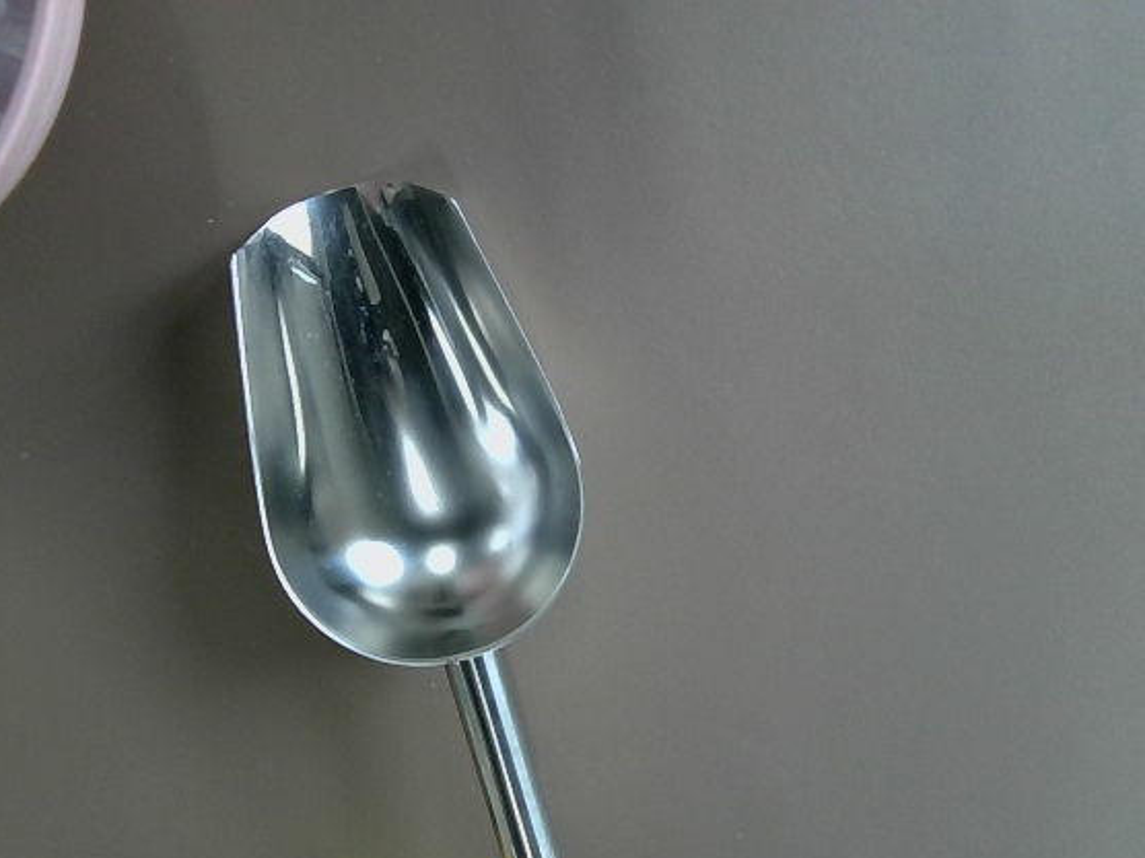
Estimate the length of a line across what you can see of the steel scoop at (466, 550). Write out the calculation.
Physical size ≈ 9.1 cm
Edge pixels: (284, 585), (581, 529)
Apparent size = √((581 − 284)² + (585 − 529)²) = 302 px
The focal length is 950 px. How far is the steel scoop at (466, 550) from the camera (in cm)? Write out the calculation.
Depth = focal length × physical size / apparent size = 950 × 9.1 / 302 = 28.6 cm
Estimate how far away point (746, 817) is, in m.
0.372
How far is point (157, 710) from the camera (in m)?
0.343
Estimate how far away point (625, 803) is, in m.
0.367
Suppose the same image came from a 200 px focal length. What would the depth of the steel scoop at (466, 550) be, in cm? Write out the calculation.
Depth = focal length × physical size / apparent size = 200 × 9.1 / 302 = 6.0 cm
